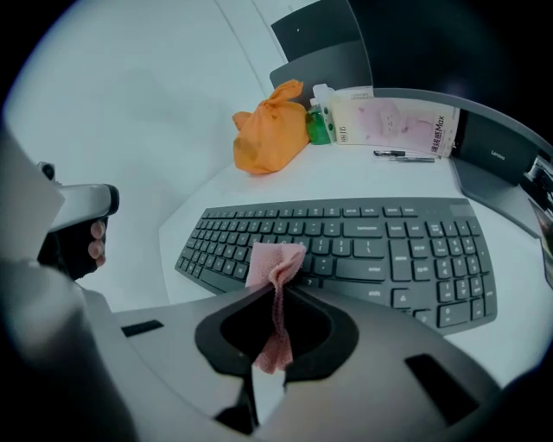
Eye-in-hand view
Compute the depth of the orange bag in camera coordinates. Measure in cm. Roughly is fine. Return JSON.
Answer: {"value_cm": 25}
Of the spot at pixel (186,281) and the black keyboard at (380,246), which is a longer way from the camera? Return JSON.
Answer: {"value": "spot at pixel (186,281)"}
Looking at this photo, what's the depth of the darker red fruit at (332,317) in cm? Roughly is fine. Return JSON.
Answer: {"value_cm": null}
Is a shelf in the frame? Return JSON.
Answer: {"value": false}
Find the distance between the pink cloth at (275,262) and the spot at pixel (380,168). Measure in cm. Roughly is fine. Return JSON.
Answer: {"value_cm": 24}
